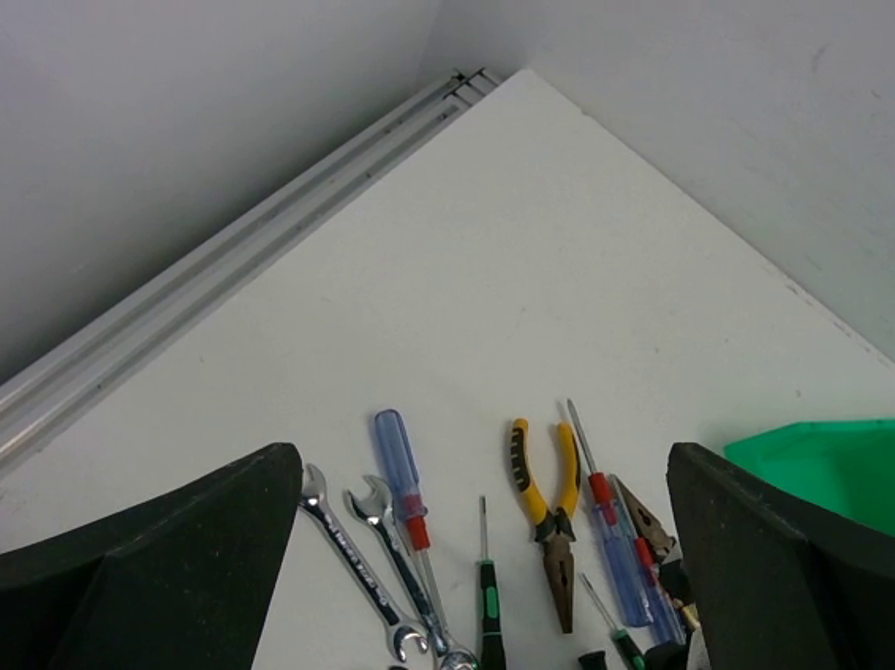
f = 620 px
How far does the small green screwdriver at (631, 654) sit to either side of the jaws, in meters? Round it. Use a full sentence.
Lining my fingers up with the small green screwdriver at (631, 654) takes a sideways move of 0.10 m right.
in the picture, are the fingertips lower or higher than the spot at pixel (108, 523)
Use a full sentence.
In the picture, the fingertips appear higher than the spot at pixel (108, 523).
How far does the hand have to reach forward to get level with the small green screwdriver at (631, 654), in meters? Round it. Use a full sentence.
The forward offset of the small green screwdriver at (631, 654) from the gripper's fingertips along the tool axis is 0.05 m.
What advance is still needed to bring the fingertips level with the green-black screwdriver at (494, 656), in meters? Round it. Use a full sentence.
The fingertips would draw even with the green-black screwdriver at (494, 656) after a forward move of 0.04 m.
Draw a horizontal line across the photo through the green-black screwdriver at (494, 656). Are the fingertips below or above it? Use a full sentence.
In the photo, the fingertips are above the green-black screwdriver at (494, 656).
